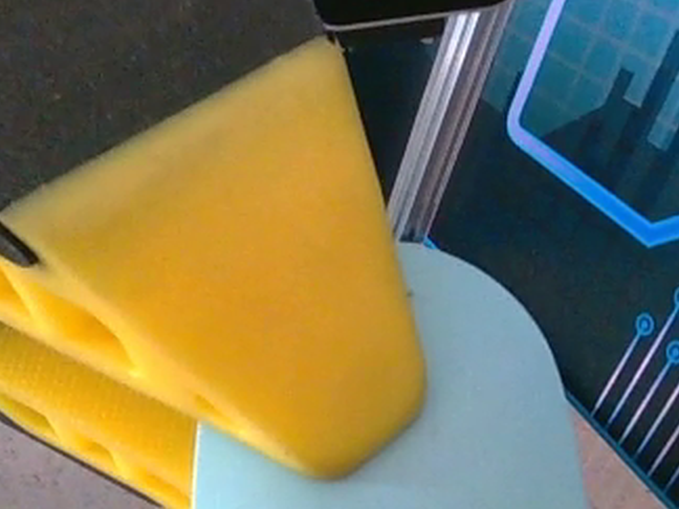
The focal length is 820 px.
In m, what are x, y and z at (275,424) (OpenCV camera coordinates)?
(-0.006, 0.015, 0.073)

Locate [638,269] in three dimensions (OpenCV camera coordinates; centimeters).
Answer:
(24.5, 1.2, 66.1)

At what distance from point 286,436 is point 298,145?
2.6 centimetres

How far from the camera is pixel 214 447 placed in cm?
8.5

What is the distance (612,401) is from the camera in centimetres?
67.5

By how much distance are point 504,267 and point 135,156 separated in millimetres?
767

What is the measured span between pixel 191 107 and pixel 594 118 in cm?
69.5

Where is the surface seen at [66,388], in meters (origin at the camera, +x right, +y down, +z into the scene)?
(-0.038, 0.019, 0.116)

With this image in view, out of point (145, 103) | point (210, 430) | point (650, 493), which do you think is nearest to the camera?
point (145, 103)

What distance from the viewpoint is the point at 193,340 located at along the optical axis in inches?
2.65

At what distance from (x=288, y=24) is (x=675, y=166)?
2.050ft

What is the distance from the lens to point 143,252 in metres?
0.064

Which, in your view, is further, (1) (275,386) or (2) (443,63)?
(2) (443,63)

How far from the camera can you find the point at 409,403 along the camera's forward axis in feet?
0.274

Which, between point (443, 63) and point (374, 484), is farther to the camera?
point (443, 63)

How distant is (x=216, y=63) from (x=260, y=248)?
0.015 metres

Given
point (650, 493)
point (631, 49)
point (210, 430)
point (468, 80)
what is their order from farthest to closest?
point (468, 80), point (631, 49), point (650, 493), point (210, 430)

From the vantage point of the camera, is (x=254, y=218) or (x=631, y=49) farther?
(x=631, y=49)

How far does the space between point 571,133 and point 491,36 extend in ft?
0.487

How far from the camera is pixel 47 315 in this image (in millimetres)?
72

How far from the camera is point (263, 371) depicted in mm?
71

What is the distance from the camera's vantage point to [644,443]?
0.644 m

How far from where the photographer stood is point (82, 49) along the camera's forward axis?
66 mm
